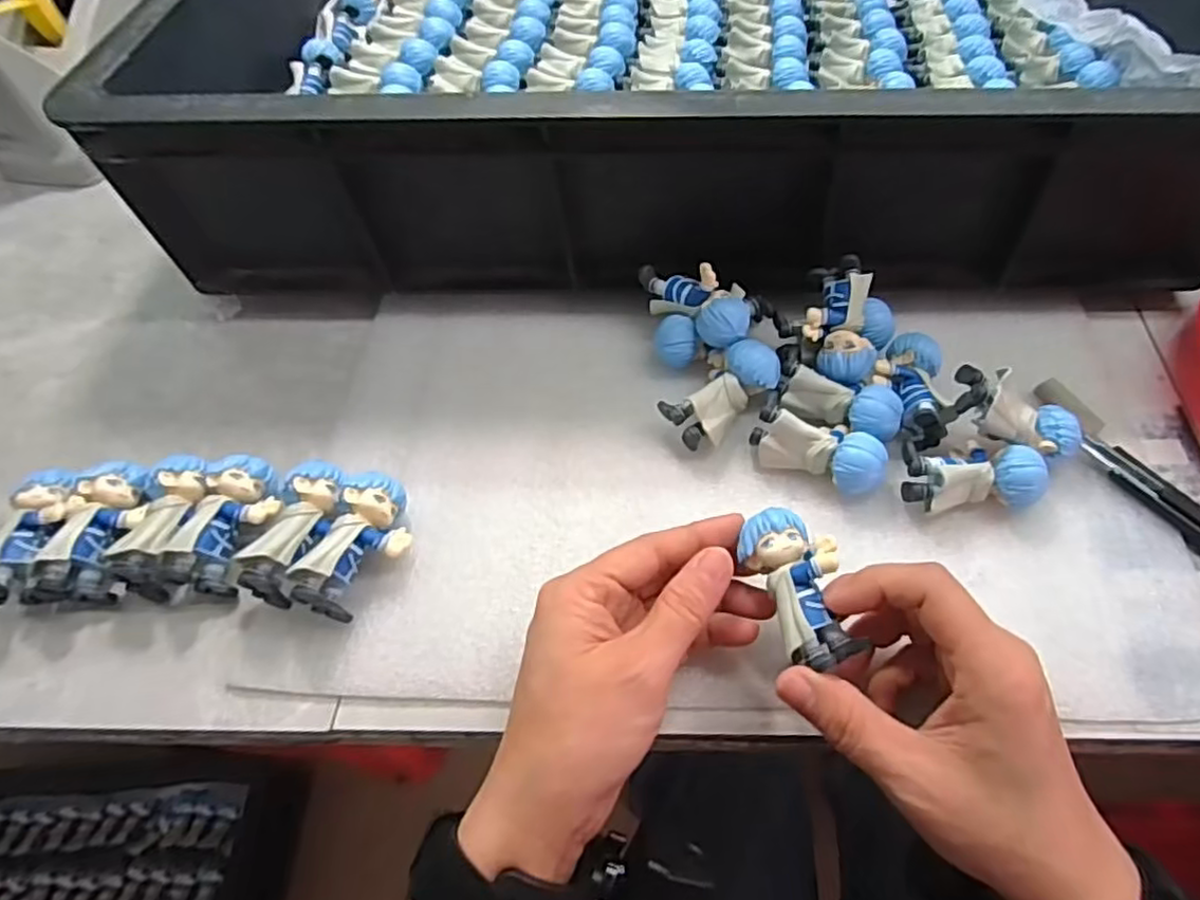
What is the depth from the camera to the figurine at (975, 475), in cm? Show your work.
Edge pixels: (900, 483), (1049, 477)
True size across the view ~ 6.9 cm
Apparent size = sqrt((1049 - 900)**2 + (483 - 477)**2) = 149 px
Focal length ~ 700 px
Distance from the camera = focal length * true size / apparent size = 700 * 6.9 / 149 = 32.4 cm
